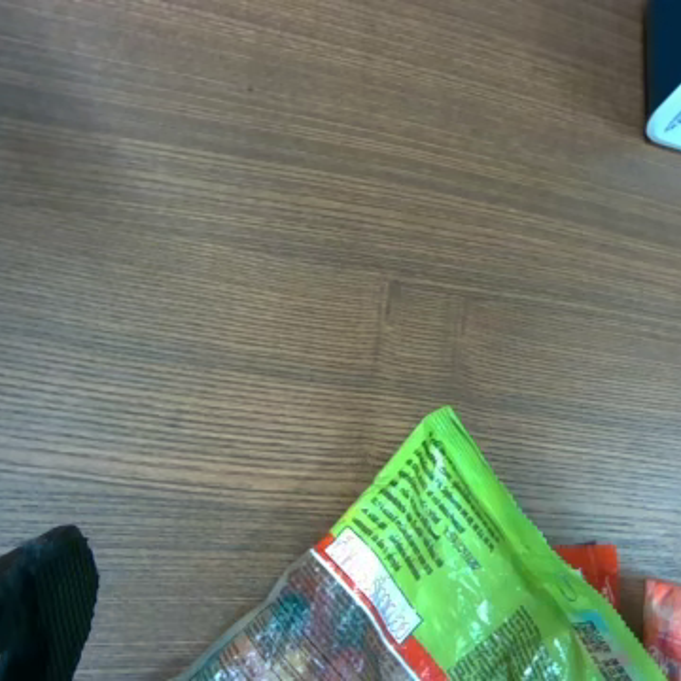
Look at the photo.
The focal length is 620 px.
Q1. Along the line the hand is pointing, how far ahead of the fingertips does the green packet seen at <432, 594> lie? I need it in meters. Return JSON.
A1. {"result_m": 0.092}

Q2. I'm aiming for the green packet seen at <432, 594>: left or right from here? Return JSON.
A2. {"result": "right"}

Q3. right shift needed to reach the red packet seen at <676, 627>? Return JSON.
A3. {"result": true}

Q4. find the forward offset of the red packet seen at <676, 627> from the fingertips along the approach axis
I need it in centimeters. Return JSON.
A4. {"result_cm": 10.4}

